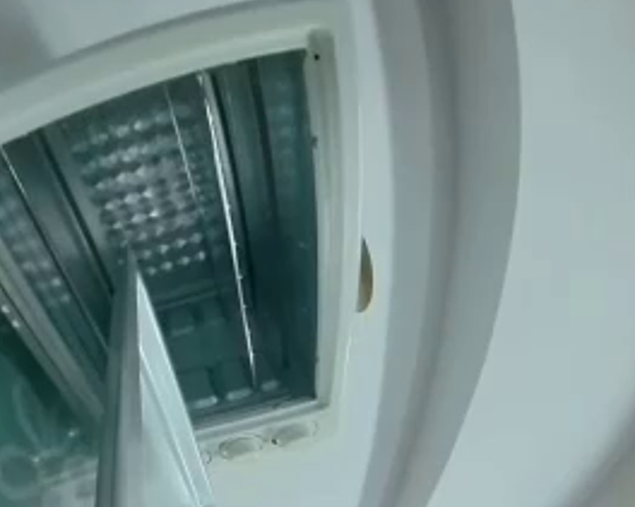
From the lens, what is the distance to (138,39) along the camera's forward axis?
0.166 m

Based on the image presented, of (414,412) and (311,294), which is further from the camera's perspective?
(414,412)

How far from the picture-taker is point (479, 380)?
0.842 metres

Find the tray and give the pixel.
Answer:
(140, 462)

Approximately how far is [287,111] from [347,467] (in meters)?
1.073

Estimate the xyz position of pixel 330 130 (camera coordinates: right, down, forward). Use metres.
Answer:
(0.010, -0.073, 0.236)

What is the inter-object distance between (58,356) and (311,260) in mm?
215

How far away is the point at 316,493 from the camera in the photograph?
3.410 feet

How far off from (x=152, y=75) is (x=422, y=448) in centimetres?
115.0

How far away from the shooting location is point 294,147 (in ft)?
0.865

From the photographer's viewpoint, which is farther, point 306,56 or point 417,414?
point 417,414

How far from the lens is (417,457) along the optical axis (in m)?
1.061

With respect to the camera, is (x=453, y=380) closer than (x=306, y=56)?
No

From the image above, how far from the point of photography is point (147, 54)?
0.171m

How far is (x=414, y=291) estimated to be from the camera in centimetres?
86.1

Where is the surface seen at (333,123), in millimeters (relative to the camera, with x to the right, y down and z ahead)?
(12, -77, 233)

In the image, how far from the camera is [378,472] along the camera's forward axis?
1104 mm

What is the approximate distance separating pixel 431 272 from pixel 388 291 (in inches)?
4.35
